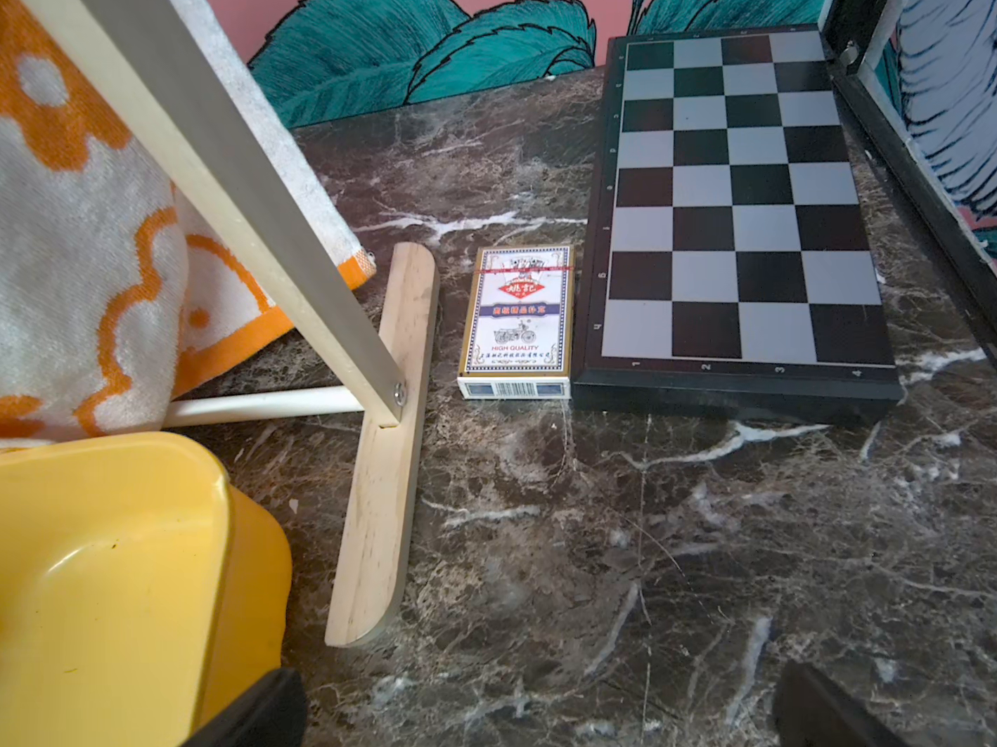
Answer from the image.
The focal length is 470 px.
**quick check: the chessboard at pixel 728,299 left or right of the tool tip**
Right.

**Lateral offset, tool tip to the cream flowered towel at pixel 58,296? I need it in metres.**
Left by 0.180 m.

**How far is the cream flowered towel at pixel 58,296 from me, looking through this camera? I need it in metres.**
0.177 m.

